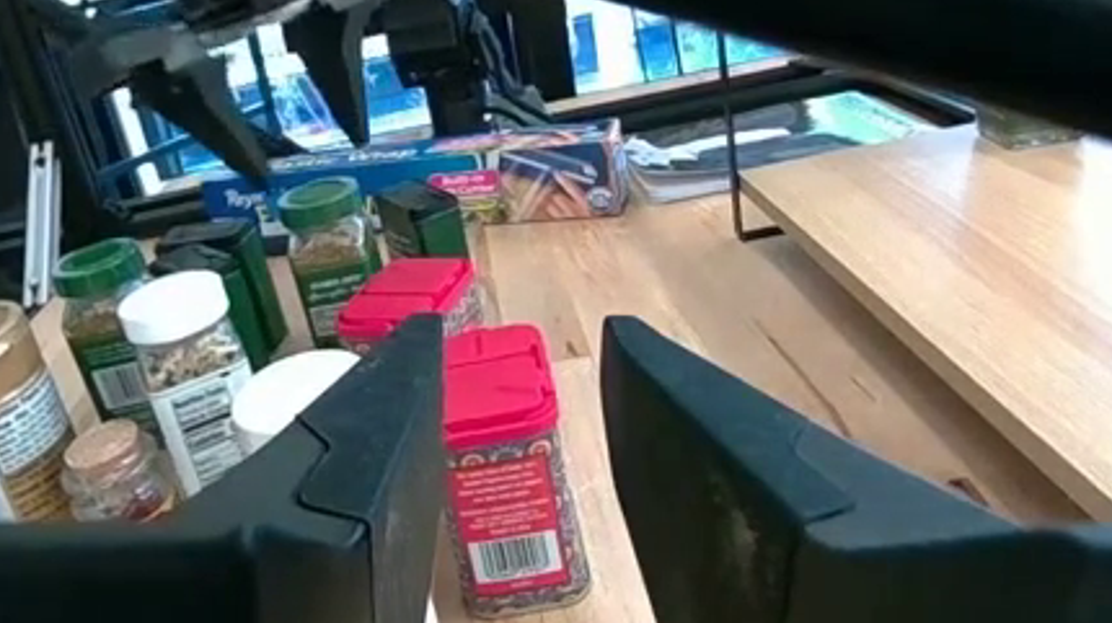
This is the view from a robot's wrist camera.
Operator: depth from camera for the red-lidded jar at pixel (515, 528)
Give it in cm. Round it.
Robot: Close to 28 cm.
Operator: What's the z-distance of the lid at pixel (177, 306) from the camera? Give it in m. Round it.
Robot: Roughly 0.34 m from the viewpoint.
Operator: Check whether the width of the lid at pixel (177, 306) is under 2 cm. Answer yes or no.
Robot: no
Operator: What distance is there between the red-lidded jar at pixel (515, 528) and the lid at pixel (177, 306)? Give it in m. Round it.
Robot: roughly 0.16 m
